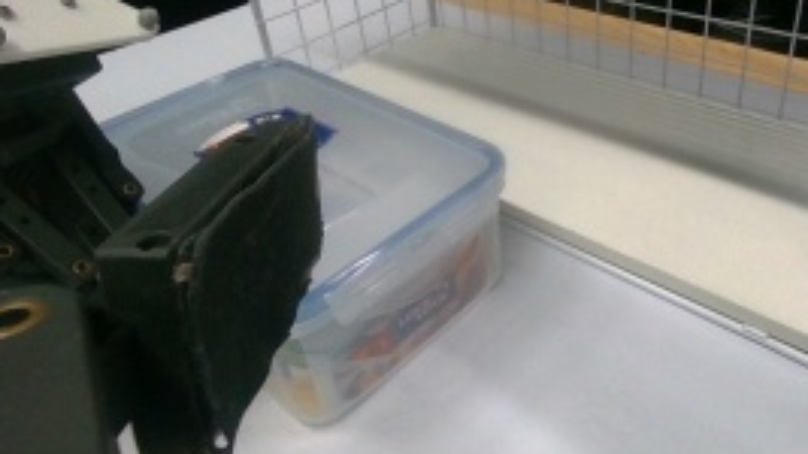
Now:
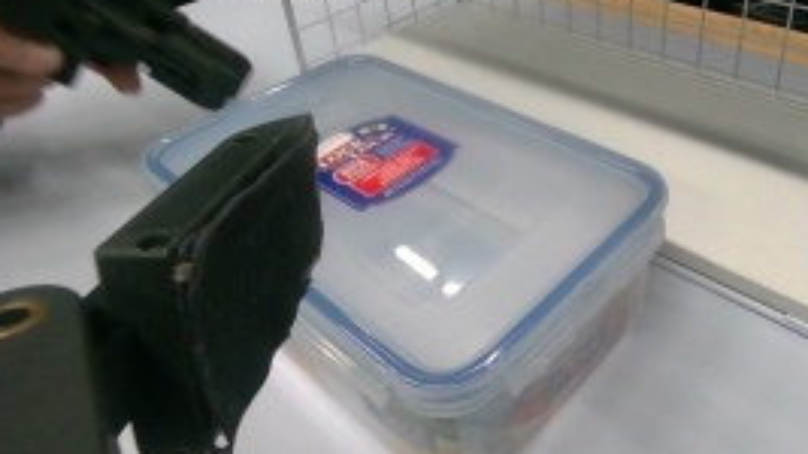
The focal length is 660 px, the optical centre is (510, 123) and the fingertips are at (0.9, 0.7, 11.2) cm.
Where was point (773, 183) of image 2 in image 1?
[730, 197]
